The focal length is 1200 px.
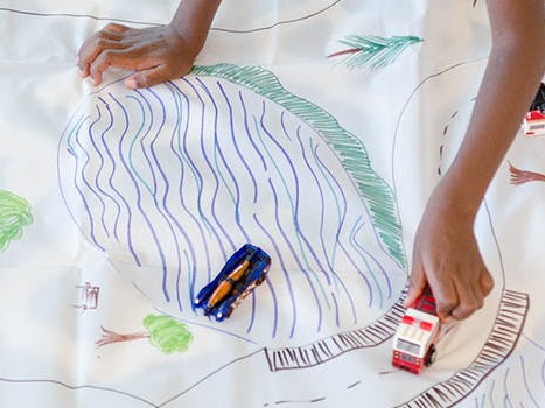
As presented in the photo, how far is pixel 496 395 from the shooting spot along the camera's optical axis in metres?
0.94

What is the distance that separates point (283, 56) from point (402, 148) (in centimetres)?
15

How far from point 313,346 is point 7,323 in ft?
0.81

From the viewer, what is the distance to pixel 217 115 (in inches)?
42.5

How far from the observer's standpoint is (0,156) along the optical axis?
104 centimetres

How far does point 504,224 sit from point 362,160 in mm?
136

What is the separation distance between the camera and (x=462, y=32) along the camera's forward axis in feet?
3.69

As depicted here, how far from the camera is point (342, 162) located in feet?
3.46

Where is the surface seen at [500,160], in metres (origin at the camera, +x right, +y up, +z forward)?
(0.18, 0.03, 0.95)

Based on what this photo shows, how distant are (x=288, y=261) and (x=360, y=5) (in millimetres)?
283

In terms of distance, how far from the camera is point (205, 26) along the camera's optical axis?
3.61 ft

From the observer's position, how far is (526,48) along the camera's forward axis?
929 mm

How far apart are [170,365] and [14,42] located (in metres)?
0.36

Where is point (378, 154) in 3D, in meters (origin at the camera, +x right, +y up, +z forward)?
(0.09, 0.04, 1.06)

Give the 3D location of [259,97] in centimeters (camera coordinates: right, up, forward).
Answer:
(-1, 10, 109)

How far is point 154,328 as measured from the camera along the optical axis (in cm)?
96

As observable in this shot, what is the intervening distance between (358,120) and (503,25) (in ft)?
0.63

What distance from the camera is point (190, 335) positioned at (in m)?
0.96
